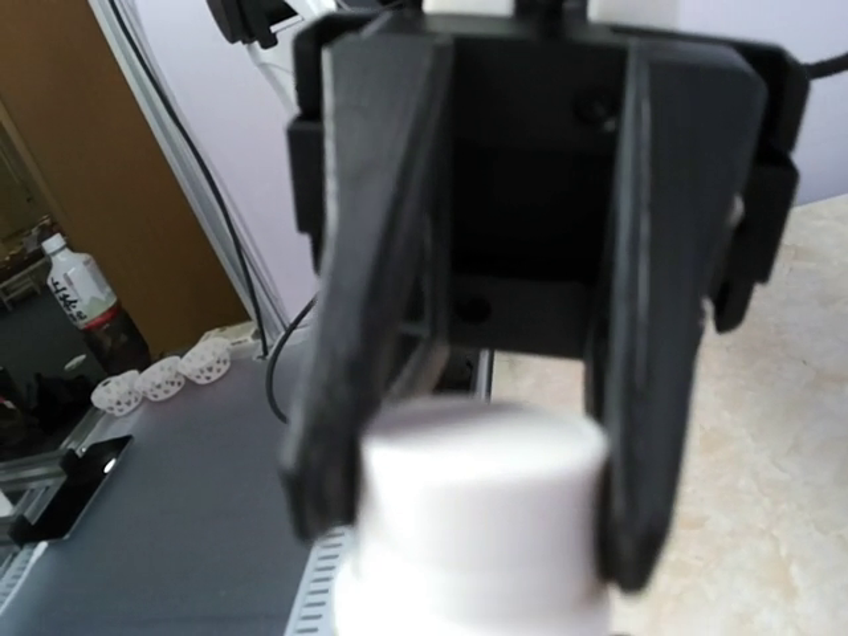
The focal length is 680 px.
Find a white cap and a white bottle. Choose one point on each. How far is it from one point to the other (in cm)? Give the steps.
White cap: at (478, 513), depth ≈ 6.2 cm
White bottle: at (77, 284), depth ≈ 86.7 cm
Difference across the image ≈ 47.6 cm
Depth difference = 86.7 - 6.2 = 80.5 cm
Straight-line distance = √(difference across the image² + depth difference²) = √(47.6² + 80.5²) = 93.5 cm
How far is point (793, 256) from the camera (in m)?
0.590
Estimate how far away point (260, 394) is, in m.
0.748
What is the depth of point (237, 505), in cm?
58.1
